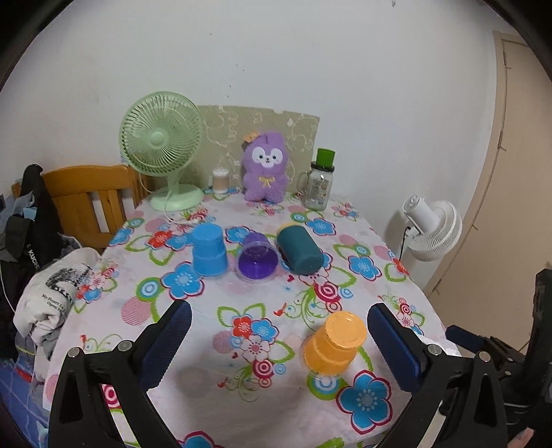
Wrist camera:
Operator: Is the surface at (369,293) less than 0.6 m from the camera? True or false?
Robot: true
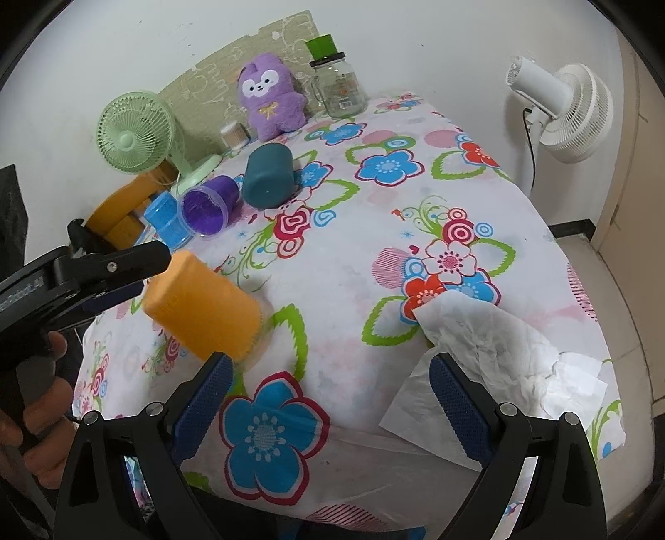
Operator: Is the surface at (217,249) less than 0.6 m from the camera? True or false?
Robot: true
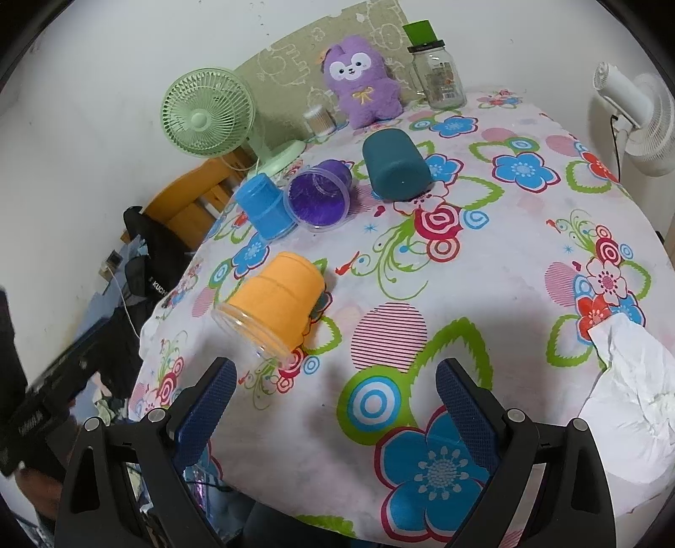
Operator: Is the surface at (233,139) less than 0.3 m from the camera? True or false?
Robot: false
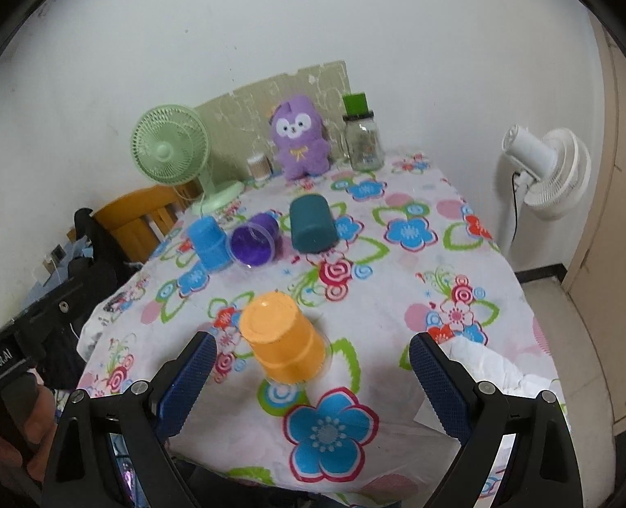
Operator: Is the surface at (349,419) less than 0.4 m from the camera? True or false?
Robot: true
